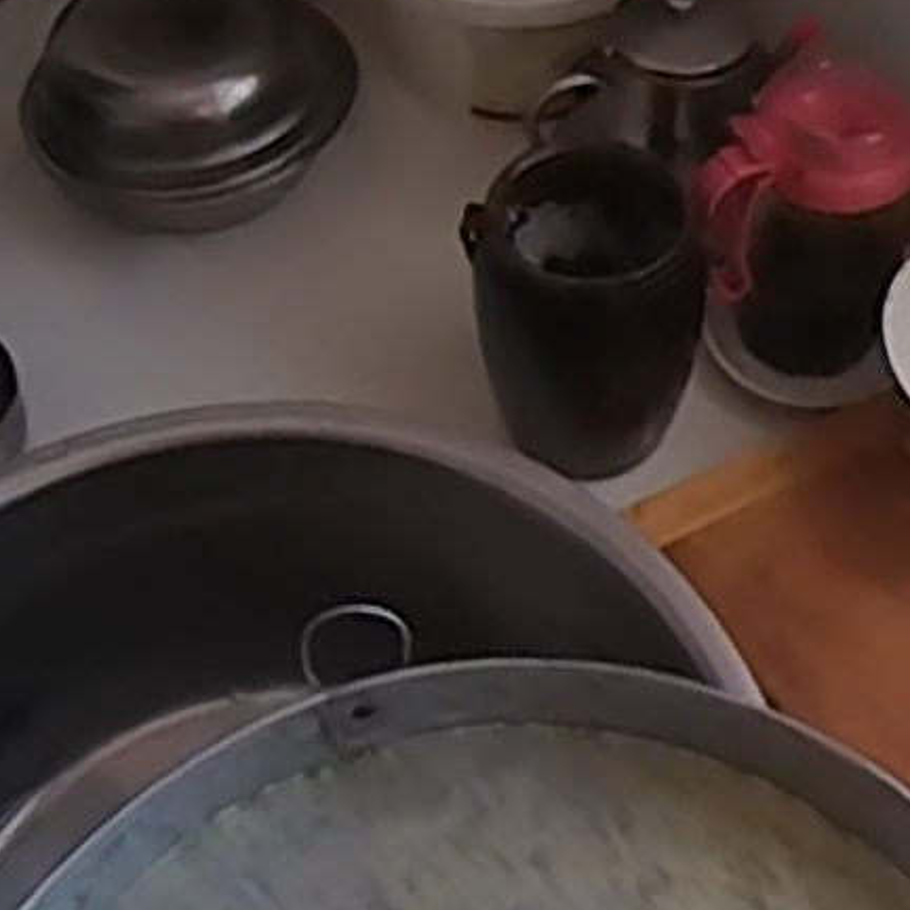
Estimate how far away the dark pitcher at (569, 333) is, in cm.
75.2
